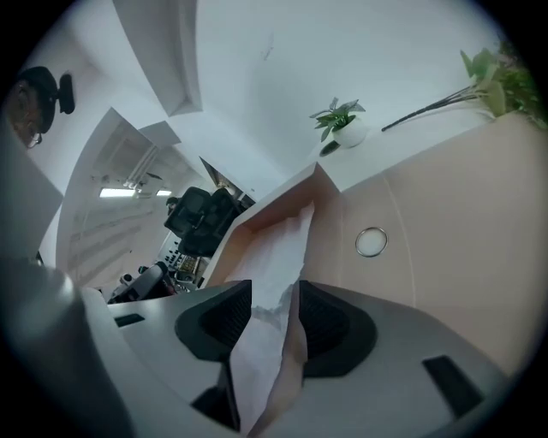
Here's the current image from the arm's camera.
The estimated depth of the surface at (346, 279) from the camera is 9.8 centimetres.
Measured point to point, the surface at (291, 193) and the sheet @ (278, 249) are 7.8 centimetres apart.
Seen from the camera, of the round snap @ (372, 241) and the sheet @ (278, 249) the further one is the sheet.
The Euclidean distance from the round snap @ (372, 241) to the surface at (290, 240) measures 9.6 centimetres.
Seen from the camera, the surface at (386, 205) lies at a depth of 10.4 centimetres.
